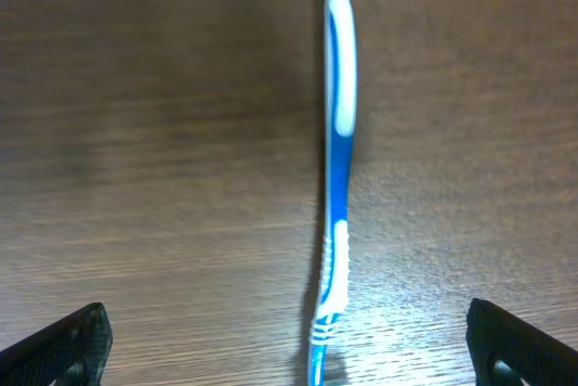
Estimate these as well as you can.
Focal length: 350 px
gripper lateral delta to the toothbrush near (x=341, y=41) ... right 0.8 inches
the toothbrush near (x=341, y=41) axial distance ahead of gripper ... 2.4 inches
